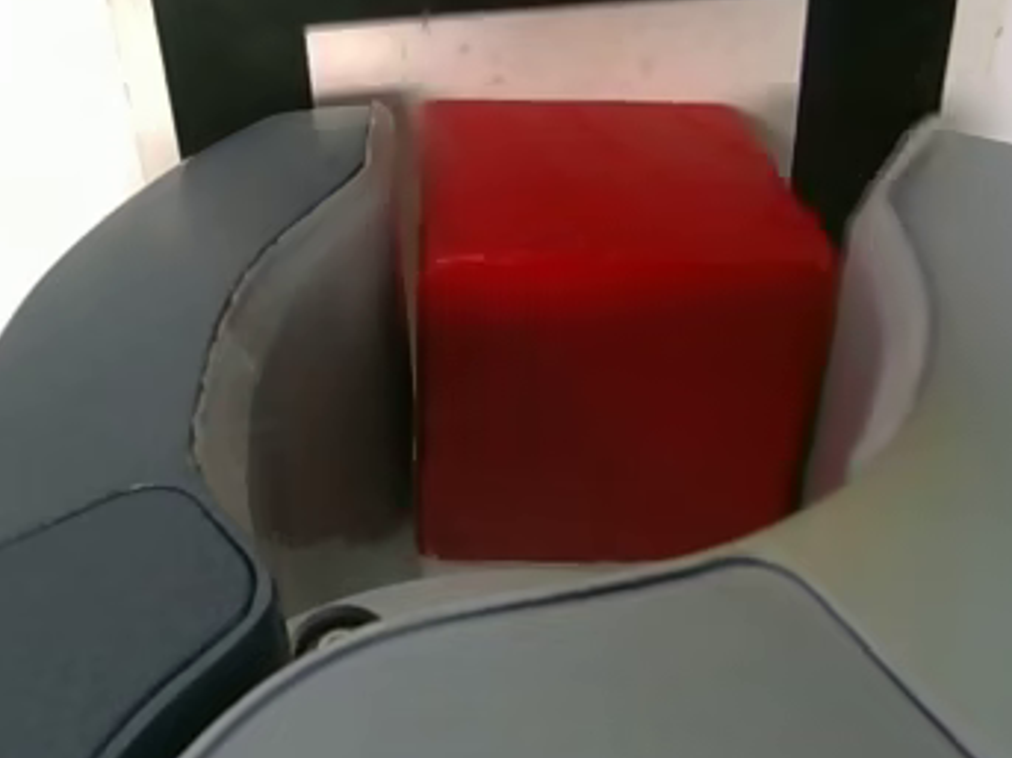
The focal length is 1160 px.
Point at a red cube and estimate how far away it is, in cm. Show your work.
Pixel: (621, 269)
Opposite edges: (420, 330), (827, 330)
Size in pixels = 827 - 420 = 407 px
Actual size ≈ 3.9 cm
Depth = focal length * actual size / size in pixels = 1160 * 3.9 / 407 = 11.1 cm
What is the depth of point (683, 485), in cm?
11.9
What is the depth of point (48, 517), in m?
0.075
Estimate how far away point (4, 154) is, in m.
0.150
